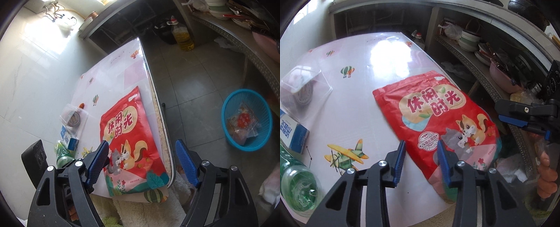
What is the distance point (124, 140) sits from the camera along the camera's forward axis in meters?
0.202

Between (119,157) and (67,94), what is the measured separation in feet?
2.280

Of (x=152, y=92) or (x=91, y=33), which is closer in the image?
(x=152, y=92)

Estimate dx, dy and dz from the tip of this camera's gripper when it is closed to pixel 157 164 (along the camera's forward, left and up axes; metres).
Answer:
(0.015, -0.020, -0.036)

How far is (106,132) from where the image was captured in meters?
0.254

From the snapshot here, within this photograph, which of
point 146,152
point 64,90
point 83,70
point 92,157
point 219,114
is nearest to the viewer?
point 92,157

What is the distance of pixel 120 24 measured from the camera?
1065 millimetres

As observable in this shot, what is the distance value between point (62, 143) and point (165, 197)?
0.446 metres

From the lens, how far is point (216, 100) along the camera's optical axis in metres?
0.554

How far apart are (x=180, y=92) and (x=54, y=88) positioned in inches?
34.92

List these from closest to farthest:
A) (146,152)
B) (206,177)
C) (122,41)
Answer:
(206,177), (146,152), (122,41)

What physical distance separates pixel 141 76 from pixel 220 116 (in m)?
0.518

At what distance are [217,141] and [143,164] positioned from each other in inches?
20.53

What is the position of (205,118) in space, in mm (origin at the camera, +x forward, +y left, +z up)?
(564, -371, -24)

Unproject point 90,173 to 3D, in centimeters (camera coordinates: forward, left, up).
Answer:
(6.5, 3.9, -4.4)

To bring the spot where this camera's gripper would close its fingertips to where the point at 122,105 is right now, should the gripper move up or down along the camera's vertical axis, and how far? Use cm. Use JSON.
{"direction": "up", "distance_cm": 5.8}

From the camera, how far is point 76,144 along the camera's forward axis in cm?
35.3

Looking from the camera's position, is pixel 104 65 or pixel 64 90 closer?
pixel 104 65

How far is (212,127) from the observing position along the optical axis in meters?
0.522

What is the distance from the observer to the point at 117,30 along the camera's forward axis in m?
1.152

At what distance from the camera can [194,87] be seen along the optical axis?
2.230 feet

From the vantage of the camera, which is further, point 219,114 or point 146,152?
point 219,114

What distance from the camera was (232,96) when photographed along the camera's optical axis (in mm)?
336

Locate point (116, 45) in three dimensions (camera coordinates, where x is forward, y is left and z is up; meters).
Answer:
(1.358, 0.383, 1.023)

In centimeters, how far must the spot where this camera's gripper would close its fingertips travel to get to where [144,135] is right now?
5.1

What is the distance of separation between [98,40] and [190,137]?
1.429 m

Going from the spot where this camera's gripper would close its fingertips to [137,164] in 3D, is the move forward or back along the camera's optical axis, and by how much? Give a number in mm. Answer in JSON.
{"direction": "forward", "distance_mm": 32}
